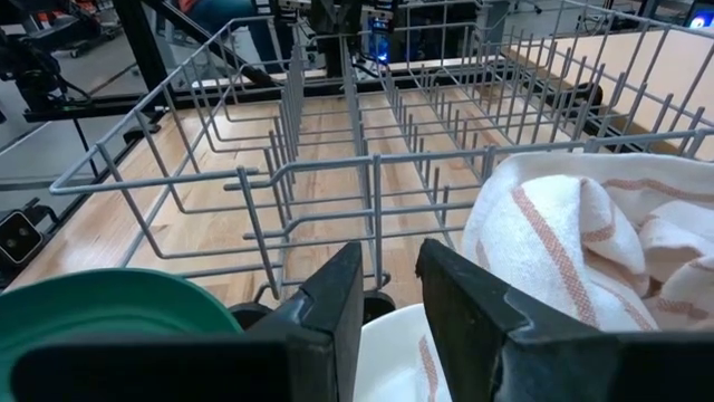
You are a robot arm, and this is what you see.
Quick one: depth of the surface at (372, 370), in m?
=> Close to 0.229 m.
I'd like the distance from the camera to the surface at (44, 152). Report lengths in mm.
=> Depth: 2347 mm.
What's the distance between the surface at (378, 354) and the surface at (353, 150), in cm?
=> 36.4 cm
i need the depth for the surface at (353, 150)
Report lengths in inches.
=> About 21.7 in.
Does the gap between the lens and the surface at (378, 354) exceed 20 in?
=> nope
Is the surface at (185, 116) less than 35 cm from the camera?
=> nope
